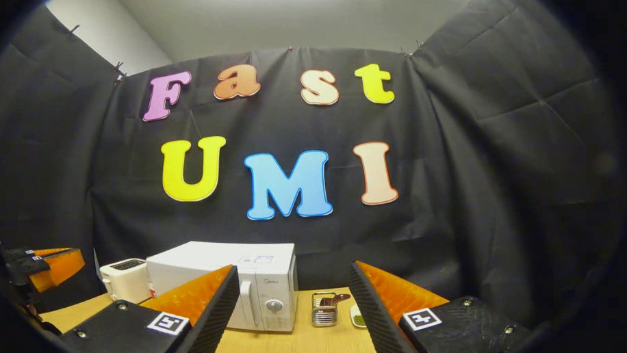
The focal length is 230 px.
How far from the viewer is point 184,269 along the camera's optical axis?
17.61 inches

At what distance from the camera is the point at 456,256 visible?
2.549 ft

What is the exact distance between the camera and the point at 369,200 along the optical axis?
89.8 centimetres

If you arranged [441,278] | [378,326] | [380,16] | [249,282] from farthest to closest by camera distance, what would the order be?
[380,16] > [441,278] > [249,282] > [378,326]

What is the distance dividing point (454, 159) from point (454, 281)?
61.2 centimetres

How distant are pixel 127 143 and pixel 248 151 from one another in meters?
0.682

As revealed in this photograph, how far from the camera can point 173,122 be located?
2.916ft

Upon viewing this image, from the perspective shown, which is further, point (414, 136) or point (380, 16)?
point (380, 16)

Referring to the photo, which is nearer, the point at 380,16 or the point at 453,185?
the point at 453,185

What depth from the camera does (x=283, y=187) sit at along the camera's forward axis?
34.90 inches

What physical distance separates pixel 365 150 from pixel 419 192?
32.7 cm

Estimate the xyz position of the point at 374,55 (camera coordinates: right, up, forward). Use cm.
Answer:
(37.2, 79.8, 107.1)

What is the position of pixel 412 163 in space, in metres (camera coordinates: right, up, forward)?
(0.453, 0.068, 0.932)

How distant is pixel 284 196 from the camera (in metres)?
0.880

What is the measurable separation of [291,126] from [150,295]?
0.970 m

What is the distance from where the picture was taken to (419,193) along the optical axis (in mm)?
893

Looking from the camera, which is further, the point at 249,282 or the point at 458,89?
the point at 458,89

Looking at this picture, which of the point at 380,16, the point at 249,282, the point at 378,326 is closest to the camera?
the point at 378,326

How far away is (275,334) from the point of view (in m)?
0.438

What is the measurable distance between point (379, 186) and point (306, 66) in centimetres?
77.4

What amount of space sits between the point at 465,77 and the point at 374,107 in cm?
48.9

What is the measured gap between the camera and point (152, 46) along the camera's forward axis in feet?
5.519

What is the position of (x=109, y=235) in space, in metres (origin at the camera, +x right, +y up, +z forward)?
(-1.046, -0.359, 0.735)
